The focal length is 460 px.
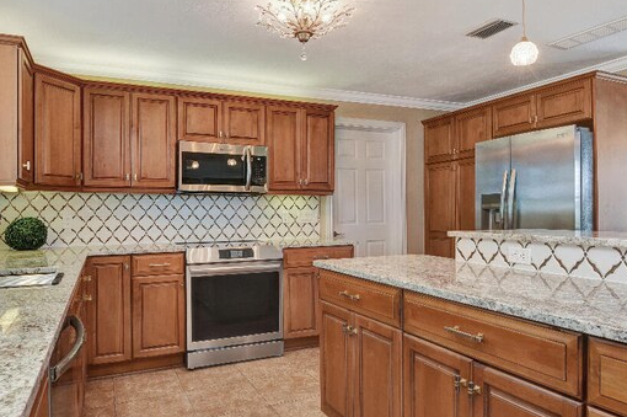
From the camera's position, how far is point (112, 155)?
12.1ft

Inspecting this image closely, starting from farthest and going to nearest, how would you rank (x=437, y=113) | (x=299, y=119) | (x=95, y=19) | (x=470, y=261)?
(x=437, y=113) → (x=299, y=119) → (x=95, y=19) → (x=470, y=261)

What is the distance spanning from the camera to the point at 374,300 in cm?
198

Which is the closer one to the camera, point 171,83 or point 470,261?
point 470,261

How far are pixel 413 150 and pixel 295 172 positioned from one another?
5.85 ft

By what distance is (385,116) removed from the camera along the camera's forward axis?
529cm

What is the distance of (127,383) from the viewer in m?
3.24

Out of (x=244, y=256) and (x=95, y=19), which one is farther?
(x=244, y=256)

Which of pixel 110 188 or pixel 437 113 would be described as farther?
pixel 437 113

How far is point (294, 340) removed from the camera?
401 centimetres

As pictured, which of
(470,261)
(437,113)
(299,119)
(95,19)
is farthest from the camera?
(437,113)

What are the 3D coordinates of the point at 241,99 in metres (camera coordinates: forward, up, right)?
(4.13, 0.98, -0.65)

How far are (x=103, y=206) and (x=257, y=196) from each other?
139cm

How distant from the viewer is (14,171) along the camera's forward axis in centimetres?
268

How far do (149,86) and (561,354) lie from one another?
3.64 m

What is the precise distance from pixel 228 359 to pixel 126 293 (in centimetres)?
95

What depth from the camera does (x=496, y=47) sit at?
12.5ft

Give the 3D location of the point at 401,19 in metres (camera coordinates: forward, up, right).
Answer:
(3.20, 1.30, 0.60)

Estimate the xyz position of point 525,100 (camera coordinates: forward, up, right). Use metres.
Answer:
(4.16, 0.96, 1.89)

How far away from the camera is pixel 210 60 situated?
400cm

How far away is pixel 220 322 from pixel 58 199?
5.64 ft

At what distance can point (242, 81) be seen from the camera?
4.53 m

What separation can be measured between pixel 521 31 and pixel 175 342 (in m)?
3.53
